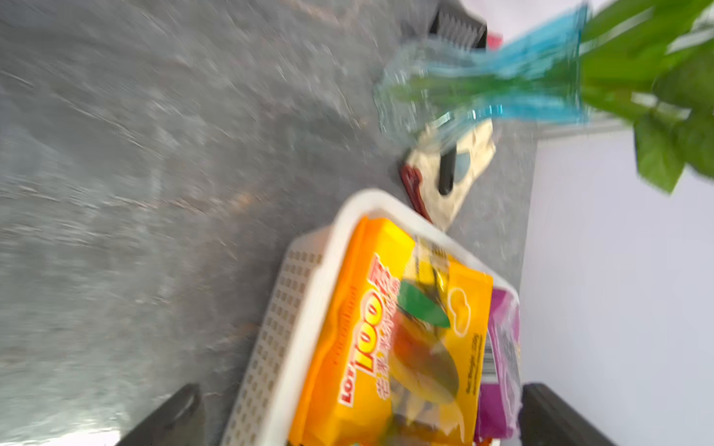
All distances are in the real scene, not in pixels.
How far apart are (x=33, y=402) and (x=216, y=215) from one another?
13.9 cm

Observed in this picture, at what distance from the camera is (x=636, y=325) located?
61.2 centimetres

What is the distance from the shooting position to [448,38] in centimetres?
41.6

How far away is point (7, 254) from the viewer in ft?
0.574

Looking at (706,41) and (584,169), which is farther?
(584,169)

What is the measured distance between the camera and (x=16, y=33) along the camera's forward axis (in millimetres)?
172

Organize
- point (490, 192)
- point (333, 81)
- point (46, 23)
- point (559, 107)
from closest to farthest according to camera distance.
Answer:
1. point (46, 23)
2. point (559, 107)
3. point (333, 81)
4. point (490, 192)

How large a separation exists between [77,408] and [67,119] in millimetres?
160

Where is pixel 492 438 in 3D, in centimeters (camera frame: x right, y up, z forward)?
(11.4, -16.9, 27.9)

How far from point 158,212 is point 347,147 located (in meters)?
0.185

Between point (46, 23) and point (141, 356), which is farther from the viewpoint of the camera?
point (141, 356)

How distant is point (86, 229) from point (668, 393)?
0.834 metres

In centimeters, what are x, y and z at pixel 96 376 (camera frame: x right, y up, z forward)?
(-16.1, -8.9, 20.6)

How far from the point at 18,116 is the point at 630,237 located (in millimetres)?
860

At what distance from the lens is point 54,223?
0.614 ft

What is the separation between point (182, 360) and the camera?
0.791 ft

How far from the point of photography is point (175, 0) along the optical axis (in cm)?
22.2

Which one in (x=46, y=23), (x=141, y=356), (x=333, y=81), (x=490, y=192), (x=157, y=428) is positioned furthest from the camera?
(x=490, y=192)

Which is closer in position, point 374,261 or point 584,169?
point 374,261

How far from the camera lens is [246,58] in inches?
10.23

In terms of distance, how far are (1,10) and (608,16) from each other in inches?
14.23

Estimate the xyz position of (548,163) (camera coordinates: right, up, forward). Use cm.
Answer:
(44.8, 13.1, 76.7)

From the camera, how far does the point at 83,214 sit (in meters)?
0.196
